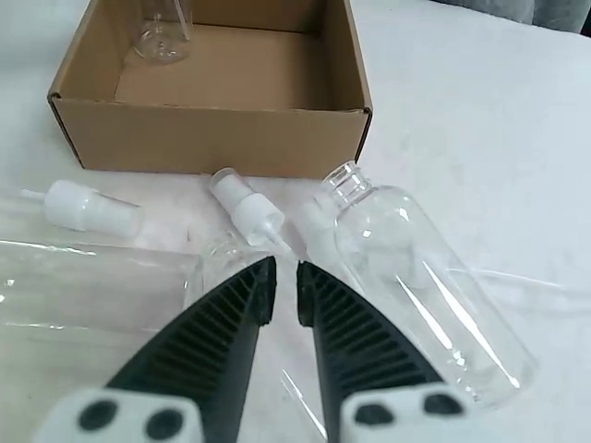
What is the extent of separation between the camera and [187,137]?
22.1 centimetres

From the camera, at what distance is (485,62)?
37.6 centimetres

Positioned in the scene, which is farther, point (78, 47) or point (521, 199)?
point (521, 199)

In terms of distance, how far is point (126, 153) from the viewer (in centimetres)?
22.8

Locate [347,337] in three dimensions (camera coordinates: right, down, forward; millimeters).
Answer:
(10, 28, 100)

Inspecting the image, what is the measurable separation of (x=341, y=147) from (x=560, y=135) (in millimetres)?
205

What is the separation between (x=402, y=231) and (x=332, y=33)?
15.5cm

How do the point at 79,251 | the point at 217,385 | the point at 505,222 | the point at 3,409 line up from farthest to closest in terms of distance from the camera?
the point at 505,222 → the point at 79,251 → the point at 3,409 → the point at 217,385

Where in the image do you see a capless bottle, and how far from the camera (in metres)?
(425,268), 0.235 metres

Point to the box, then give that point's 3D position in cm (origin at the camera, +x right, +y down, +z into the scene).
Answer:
(213, 128), at (-4.7, -4.9, 21.7)

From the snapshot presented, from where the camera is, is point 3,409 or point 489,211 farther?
point 489,211

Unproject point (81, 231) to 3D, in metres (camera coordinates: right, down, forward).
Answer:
(-0.115, 0.005, 0.216)

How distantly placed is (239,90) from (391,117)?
11.4cm

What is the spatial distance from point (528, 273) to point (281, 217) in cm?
14.8

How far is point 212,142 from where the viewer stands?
0.739 feet

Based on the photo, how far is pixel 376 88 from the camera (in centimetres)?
32.9

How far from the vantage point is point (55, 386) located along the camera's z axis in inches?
6.81

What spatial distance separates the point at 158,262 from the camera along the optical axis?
212 mm

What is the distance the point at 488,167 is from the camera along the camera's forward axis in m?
0.293
